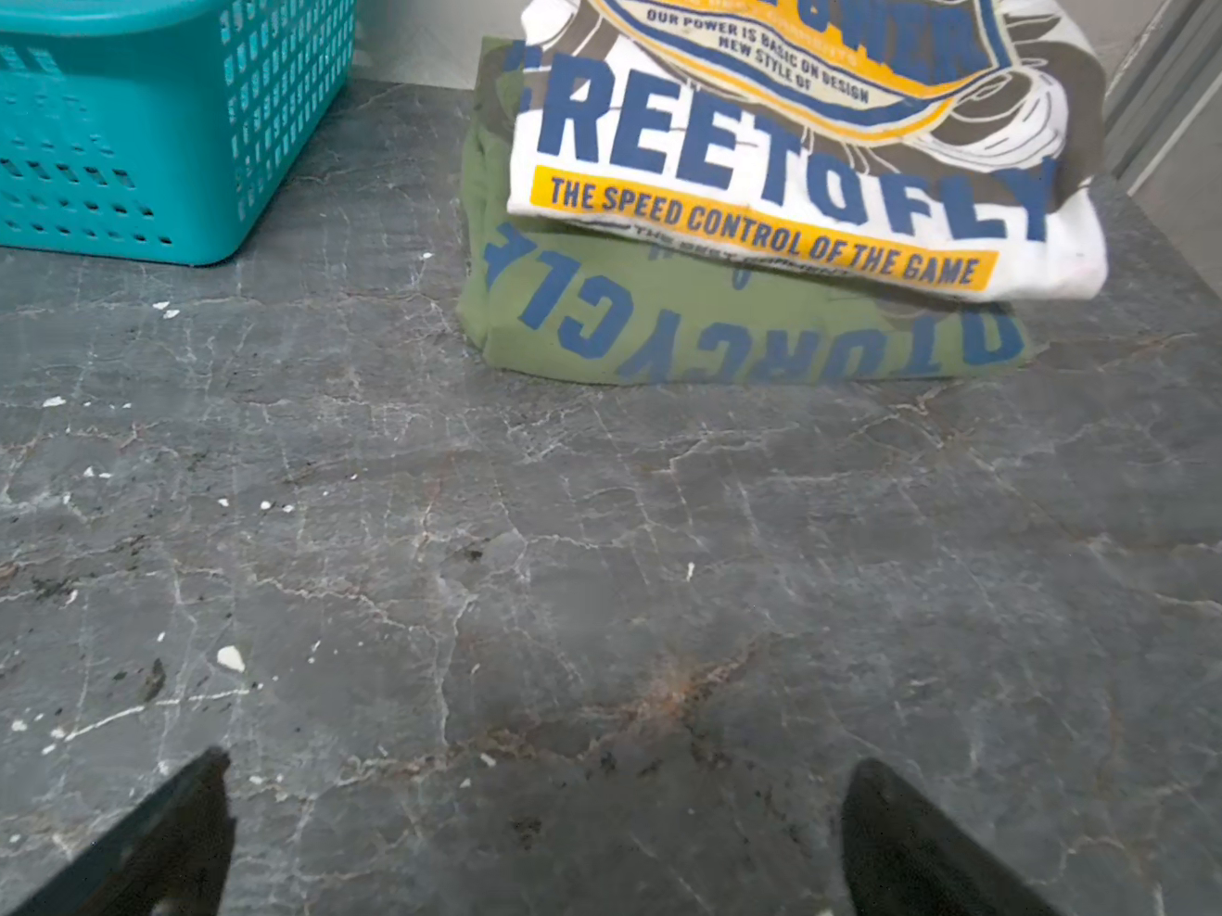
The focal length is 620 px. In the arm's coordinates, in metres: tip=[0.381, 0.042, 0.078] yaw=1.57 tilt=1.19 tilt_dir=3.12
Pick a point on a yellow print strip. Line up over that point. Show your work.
Yellow print strip: pixel (681, 215)
Where the gripper would land: (537, 868)
Gap right in the picture ≈ 0.041 m
Gap up in the picture ≈ 0.159 m
Picture right, in the arm's axes = (cos(yaw), sin(yaw)) = (cos(1.57), sin(1.57)) = (0.001, 1.000)
Picture up, in the arm's axes = (-sin(yaw), cos(yaw)) = (-1.000, 0.001)
Move = gap right × picture right + gap up × picture up = 0.041 × (0.001, 1.000) + 0.159 × (-1.000, 0.001) = (-0.159, 0.041) m
Goal = tip + move = (0.381, 0.042) + (-0.159, 0.041) = (0.222, 0.083) m
Distance to move = √((-0.159)² + 0.041²) = 0.164 m
Lined up before moving (within 0.02 m)? 0.164 ≥ 0.02, so no
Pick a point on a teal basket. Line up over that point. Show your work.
Teal basket: pixel (26, 61)
Where the gripper would land: (537, 868)
Gap right in the picture ≈ -0.166 m
Gap up in the picture ≈ 0.181 m
Picture right, in the arm's axes = (cos(yaw), sin(yaw)) = (cos(1.57), sin(1.57)) = (0.001, 1.000)
Picture up, in the arm's axes = (-sin(yaw), cos(yaw)) = (-1.000, 0.001)
Move = gap right × picture right + gap up × picture up = -0.166 × (0.001, 1.000) + 0.181 × (-1.000, 0.001) = (-0.181, -0.166) m
Goal = tip + move = (0.381, 0.042) + (-0.181, -0.166) = (0.200, -0.124) m
Distance to move = √((-0.181)² + (-0.166)²) = 0.246 m
Lined up before moving (within 0.02 m)? 0.246 ≥ 0.02, so no
